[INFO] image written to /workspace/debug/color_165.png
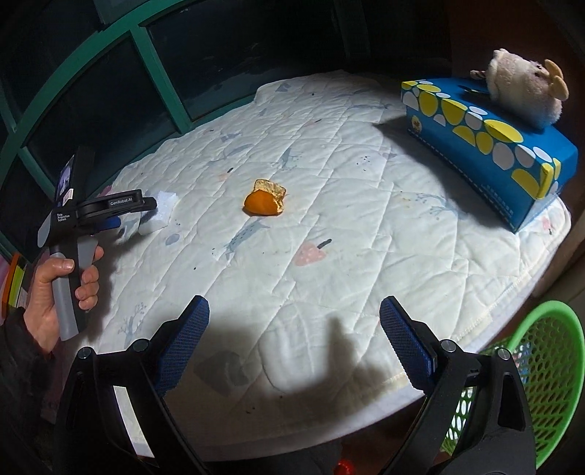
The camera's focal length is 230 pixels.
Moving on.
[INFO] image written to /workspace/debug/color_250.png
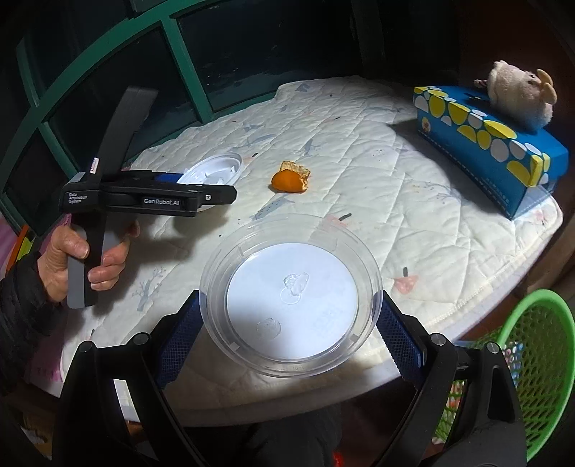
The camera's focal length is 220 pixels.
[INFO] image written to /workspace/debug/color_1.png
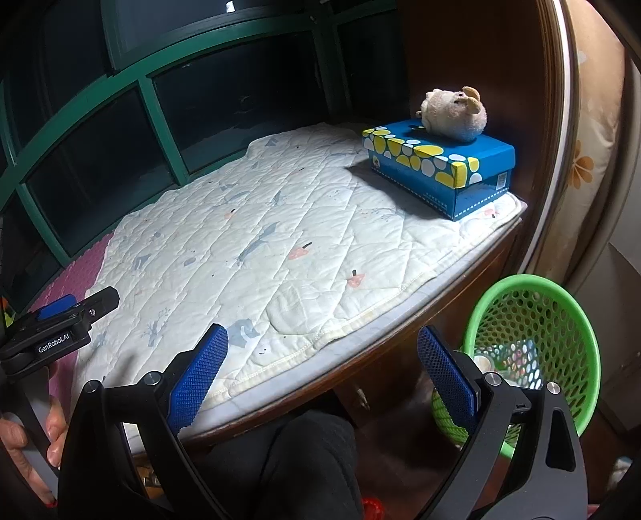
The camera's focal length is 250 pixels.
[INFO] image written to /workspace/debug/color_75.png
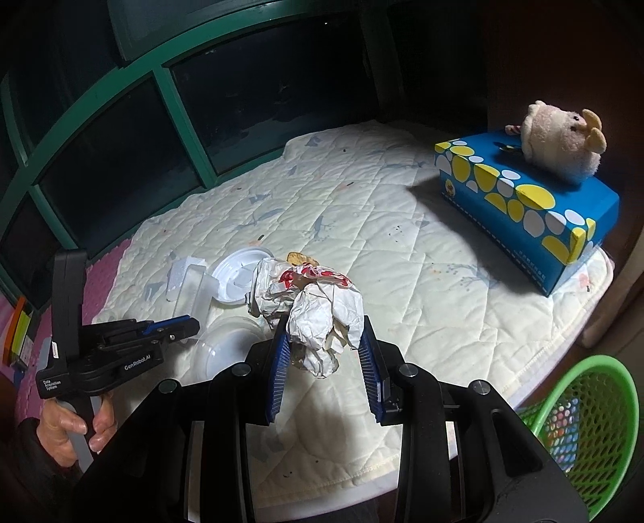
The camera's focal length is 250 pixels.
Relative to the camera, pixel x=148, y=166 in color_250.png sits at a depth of 50.9 cm.
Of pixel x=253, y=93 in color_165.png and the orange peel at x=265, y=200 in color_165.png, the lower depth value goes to the orange peel at x=265, y=200 in color_165.png.
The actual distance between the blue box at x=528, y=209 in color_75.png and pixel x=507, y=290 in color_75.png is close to 8.4 cm.
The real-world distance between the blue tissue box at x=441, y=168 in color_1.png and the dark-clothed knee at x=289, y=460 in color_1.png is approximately 40.9 cm.
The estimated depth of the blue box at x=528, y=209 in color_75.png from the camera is 16.5 cm.
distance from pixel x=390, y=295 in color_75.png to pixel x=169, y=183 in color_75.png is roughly 71.3 cm
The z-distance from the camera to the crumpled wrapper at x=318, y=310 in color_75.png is 11.0 cm.
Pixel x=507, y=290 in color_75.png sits 19.9 cm from the camera.
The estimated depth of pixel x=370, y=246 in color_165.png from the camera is 19.5 cm.
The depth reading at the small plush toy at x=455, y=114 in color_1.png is 25.4 cm.
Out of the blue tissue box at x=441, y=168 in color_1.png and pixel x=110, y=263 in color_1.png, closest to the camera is the blue tissue box at x=441, y=168 in color_1.png.
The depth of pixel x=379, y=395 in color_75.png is 7.1 cm.
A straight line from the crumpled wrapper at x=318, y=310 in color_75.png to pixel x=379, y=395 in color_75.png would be 4.9 cm long.
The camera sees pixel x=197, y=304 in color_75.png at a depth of 24.8 cm.
